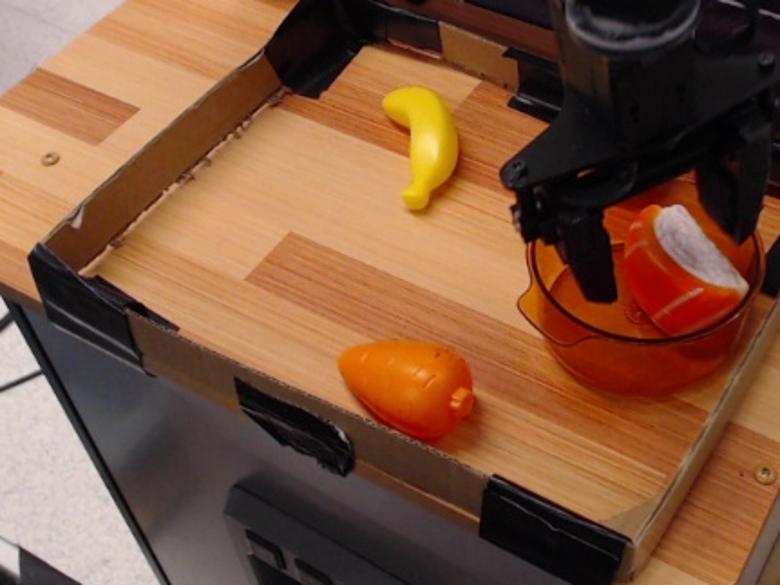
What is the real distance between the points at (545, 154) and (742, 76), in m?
0.071
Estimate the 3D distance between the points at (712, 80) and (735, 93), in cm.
1.0
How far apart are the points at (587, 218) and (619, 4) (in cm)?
7.4
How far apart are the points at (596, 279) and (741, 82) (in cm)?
8.2
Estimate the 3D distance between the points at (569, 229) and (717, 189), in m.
0.073
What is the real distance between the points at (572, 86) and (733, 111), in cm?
5.5
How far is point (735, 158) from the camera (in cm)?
37.3
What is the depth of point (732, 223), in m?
0.401
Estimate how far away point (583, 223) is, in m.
0.355
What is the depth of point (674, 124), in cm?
34.9
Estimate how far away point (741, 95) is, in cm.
35.9
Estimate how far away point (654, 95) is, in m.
0.337
